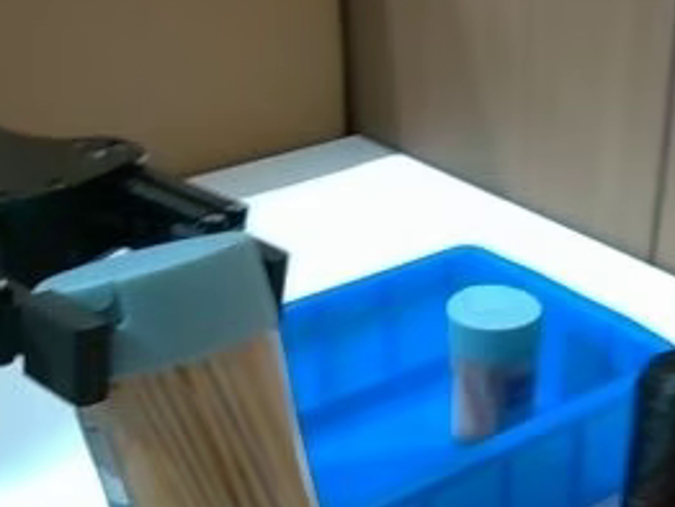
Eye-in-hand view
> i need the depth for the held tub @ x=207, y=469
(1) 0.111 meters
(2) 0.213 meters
(2) 0.213 meters
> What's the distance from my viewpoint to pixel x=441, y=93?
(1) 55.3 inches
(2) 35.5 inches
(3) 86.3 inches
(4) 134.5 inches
(2) 35.5 inches
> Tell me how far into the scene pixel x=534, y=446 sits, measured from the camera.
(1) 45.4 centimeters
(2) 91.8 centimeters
(1) 45.4 centimeters
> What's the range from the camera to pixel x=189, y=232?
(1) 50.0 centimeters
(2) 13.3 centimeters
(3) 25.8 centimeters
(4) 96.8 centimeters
(3) 25.8 centimeters
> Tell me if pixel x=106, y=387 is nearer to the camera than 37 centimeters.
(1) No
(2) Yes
(2) Yes
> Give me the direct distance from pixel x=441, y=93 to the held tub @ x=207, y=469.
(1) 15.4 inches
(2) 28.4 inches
(2) 28.4 inches
